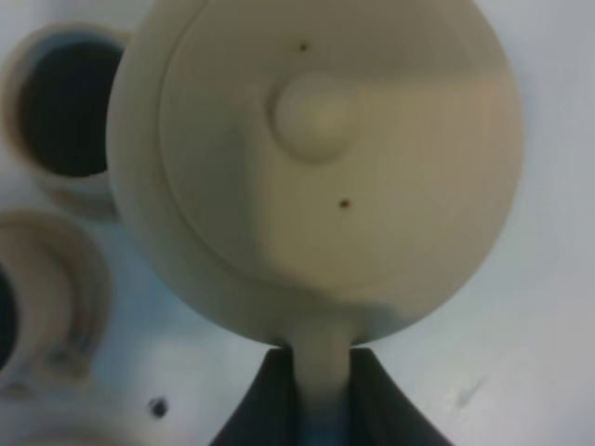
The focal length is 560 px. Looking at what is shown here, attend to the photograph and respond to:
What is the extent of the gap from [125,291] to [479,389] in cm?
14.1

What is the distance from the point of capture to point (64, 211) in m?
0.23

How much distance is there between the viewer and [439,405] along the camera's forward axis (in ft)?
0.71

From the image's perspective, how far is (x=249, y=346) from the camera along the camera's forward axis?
21.9 centimetres

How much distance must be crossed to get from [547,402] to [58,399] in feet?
0.61

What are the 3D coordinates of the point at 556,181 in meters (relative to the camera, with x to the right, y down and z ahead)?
(0.100, -0.015, 0.220)

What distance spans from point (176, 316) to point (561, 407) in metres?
0.15

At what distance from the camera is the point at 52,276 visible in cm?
21.2

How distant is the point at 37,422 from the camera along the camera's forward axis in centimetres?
22.0

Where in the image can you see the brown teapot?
(316, 167)

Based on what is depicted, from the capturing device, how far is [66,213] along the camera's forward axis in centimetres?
22.5

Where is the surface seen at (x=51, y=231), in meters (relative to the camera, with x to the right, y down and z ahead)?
(-0.095, 0.005, 0.221)

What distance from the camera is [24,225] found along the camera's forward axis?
218 mm

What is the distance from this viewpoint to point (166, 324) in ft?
0.72

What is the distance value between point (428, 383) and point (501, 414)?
30 millimetres
